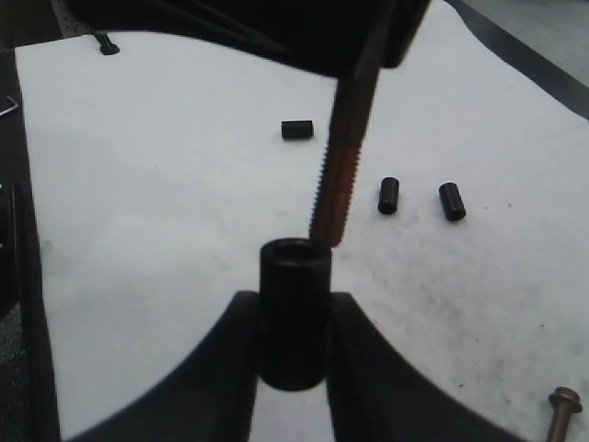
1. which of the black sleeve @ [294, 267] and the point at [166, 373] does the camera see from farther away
The point at [166, 373].
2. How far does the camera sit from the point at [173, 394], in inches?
Around 2.8 inches.
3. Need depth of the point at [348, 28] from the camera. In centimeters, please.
Around 9.7 centimeters.
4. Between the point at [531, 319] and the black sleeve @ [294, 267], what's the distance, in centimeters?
Around 31.9 centimeters.
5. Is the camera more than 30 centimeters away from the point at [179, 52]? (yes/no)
Yes.
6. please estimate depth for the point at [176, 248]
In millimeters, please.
Around 386 millimeters.
